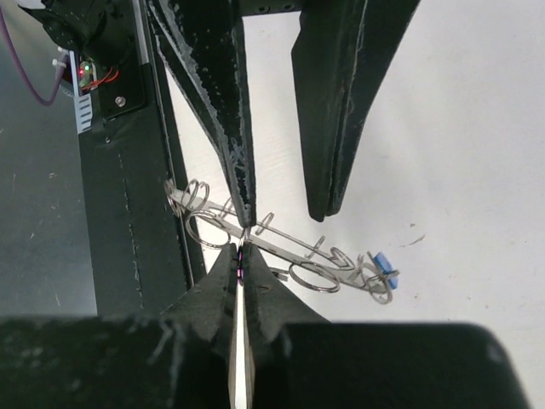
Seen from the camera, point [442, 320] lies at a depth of 37.1 cm.
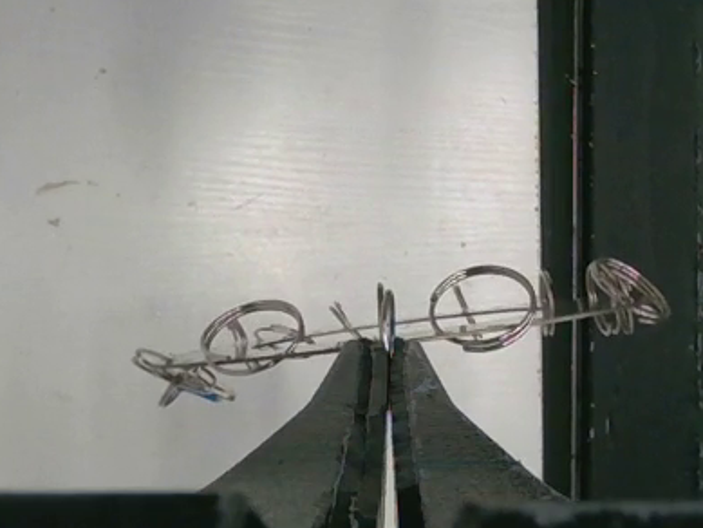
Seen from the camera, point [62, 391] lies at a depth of 35.9 cm.
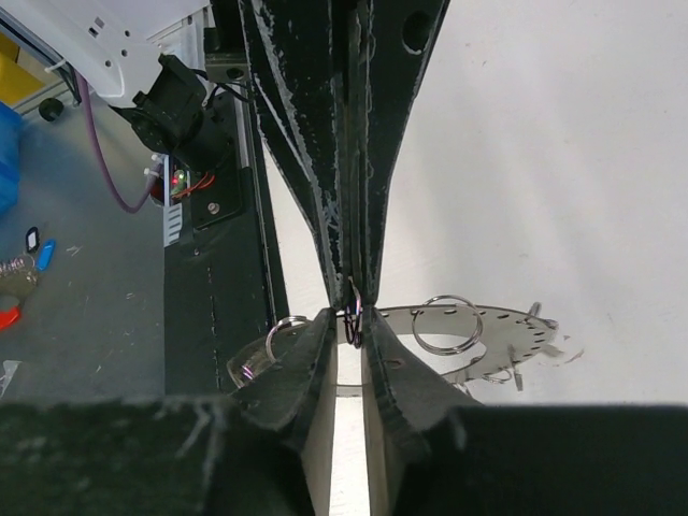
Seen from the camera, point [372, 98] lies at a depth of 11.9 cm.
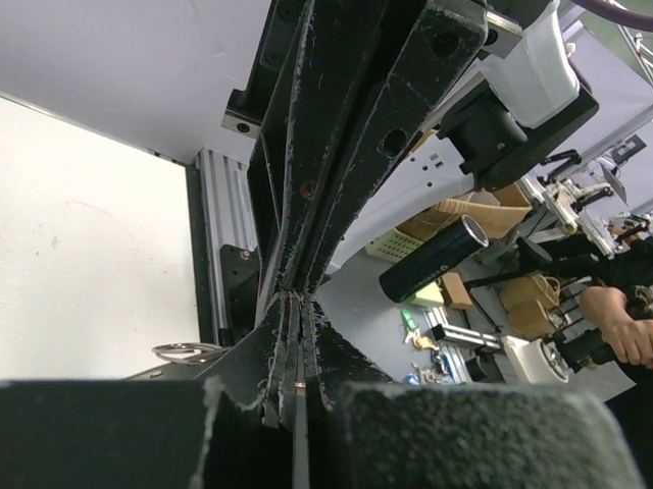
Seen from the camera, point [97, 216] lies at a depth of 52.0 cm.
